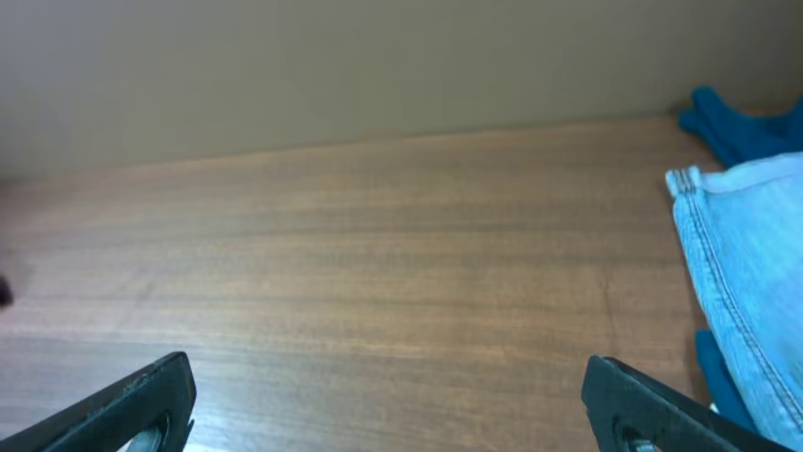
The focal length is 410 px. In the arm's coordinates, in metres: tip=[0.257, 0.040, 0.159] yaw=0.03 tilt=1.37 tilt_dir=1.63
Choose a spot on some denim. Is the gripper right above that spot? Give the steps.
Denim: pixel (737, 211)
Going straight down, the gripper lands: below the image
Offset right in the image ≈ 0.268 m
Offset up in the image ≈ 0.232 m
Image right, in the arm's axes = (cos(yaw), sin(yaw)) = (cos(0.03), sin(0.03)) = (1.000, 0.030)
Image up, in the arm's axes = (-sin(yaw), cos(yaw)) = (-0.030, 1.000)
Move = offset right × image right + offset up × image up = 0.268 × (1.000, 0.030) + 0.232 × (-0.030, 1.000) = (0.261, 0.240) m
Goal = tip + move = (0.257, 0.040) + (0.261, 0.240) = (0.518, 0.280) m
Length of the move = √(0.261² + 0.240²) = 0.355 m
Lined up (within 0.02 m)? 0.355 ≥ 0.02, so no
